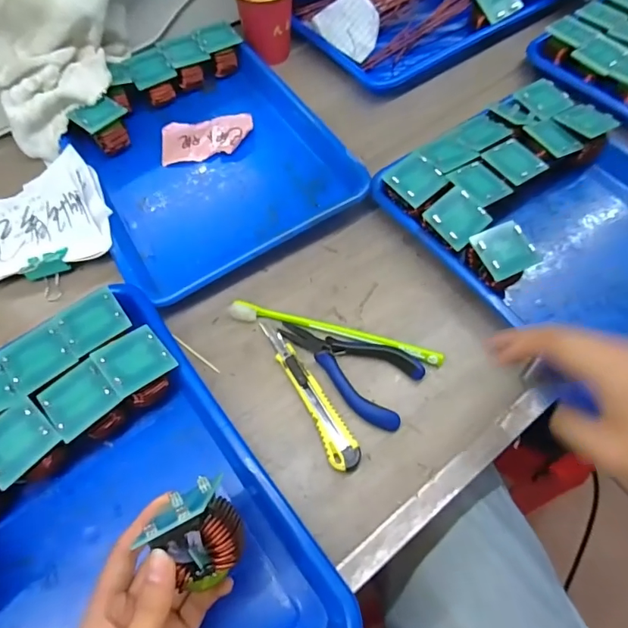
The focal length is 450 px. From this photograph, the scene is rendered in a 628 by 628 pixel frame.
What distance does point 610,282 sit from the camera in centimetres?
42.1

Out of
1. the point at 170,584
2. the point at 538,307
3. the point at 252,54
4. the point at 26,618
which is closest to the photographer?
the point at 170,584

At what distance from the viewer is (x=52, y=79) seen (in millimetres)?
463

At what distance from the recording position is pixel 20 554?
12.57 inches

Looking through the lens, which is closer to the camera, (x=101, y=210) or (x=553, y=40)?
(x=101, y=210)

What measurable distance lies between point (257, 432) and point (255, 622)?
12.6 centimetres

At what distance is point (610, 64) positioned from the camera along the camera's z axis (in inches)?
19.58

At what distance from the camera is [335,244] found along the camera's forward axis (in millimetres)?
447

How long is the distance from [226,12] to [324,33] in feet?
0.640

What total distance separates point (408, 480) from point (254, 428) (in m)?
0.126

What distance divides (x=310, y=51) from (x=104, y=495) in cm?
58.1

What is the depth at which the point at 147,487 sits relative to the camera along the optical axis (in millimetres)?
342

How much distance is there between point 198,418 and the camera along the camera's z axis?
36.1 cm

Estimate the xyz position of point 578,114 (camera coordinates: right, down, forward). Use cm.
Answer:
(27.0, -20.5, 46.1)

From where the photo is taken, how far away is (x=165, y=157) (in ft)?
1.648

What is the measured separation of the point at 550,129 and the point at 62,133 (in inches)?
20.23

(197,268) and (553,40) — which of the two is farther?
(553,40)

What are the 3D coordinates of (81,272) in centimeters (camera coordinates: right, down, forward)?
(-22.9, -4.1, 43.8)

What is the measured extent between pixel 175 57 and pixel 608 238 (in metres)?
0.506

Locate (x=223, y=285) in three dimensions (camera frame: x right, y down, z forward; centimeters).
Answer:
(-8.6, -2.7, 42.6)

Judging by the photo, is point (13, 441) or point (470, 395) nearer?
point (13, 441)

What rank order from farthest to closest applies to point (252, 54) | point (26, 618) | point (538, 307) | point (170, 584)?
point (252, 54) > point (538, 307) > point (26, 618) > point (170, 584)

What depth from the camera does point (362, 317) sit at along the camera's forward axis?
0.407 m
